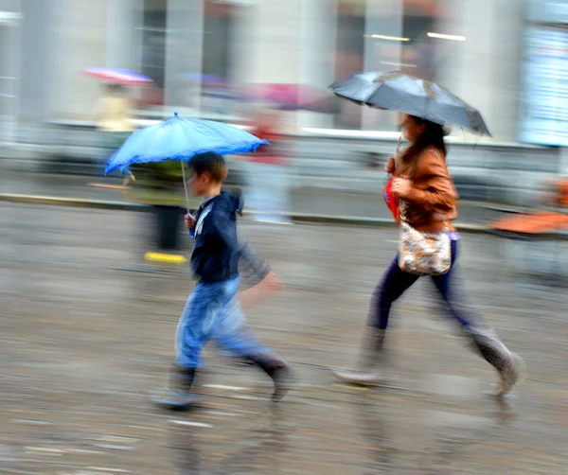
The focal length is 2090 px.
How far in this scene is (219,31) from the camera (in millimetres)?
36219

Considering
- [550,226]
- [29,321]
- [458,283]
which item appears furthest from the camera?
[550,226]

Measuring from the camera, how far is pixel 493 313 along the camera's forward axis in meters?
16.9

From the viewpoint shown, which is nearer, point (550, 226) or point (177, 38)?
point (550, 226)

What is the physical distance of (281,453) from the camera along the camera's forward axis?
32.7ft

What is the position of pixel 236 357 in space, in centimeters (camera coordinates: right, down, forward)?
(-27, 69, 1196)

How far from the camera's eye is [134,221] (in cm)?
2589

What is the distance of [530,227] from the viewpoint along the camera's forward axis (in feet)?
65.1

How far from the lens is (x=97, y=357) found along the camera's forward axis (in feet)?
42.9

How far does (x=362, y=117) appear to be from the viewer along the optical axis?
115 ft

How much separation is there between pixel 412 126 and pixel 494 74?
886 inches

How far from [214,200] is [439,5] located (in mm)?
24086

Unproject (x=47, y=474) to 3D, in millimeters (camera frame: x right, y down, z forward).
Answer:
(-1040, 1044, 9203)

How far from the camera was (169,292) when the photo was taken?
17.2m

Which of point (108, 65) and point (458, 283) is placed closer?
point (458, 283)

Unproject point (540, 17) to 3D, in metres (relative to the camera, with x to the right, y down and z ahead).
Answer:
(3.66, -3.14, 29.87)

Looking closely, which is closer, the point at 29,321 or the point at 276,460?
the point at 276,460

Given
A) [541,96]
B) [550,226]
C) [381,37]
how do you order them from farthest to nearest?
[381,37] → [541,96] → [550,226]

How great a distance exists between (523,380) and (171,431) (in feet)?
10.1

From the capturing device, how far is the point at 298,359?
530 inches

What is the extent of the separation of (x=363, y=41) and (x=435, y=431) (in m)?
25.2

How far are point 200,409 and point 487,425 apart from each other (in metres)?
1.53

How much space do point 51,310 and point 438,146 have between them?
15.8 feet
